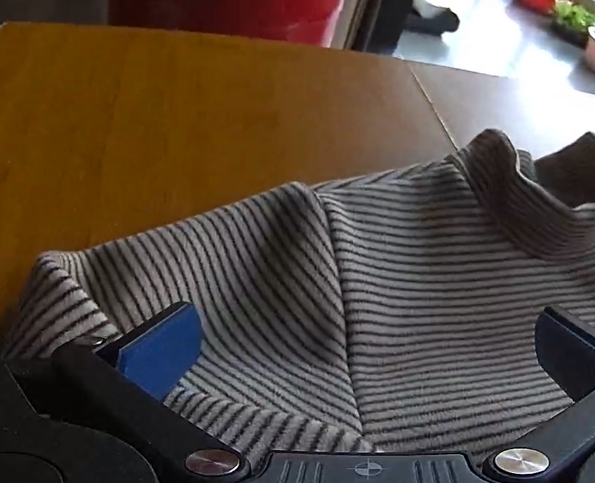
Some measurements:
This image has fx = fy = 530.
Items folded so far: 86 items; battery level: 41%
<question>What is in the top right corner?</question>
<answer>There is something leafy and green there, probably a plant.</answer>
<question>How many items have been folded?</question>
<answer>86 items</answer>
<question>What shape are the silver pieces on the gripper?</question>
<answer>They are round, like flat discs.</answer>
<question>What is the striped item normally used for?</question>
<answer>Wearing on the upper body.</answer>
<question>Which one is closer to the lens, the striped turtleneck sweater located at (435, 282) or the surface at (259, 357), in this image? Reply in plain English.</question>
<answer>Going with the surface at (259, 357).</answer>
